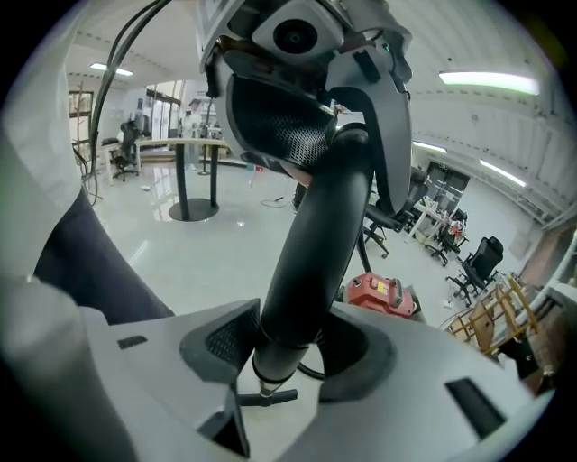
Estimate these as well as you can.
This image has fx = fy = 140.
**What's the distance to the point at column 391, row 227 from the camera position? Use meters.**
Approximately 1.22 m.

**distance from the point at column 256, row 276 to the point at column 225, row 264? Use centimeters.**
Around 23 cm, point to point.

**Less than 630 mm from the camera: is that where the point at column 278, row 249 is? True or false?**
False.

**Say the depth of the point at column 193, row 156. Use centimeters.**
Somewhere near 268 cm.

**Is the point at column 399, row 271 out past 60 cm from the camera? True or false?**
True.

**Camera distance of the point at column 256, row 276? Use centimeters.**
About 90 cm.

